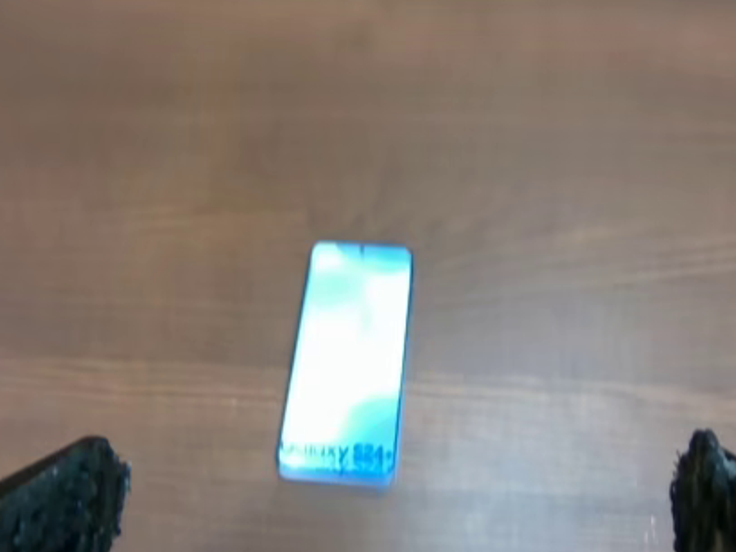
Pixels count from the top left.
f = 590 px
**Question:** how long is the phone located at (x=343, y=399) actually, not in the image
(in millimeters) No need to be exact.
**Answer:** approx. 162 mm

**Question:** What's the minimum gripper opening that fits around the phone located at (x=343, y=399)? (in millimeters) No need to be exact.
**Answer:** approx. 72 mm

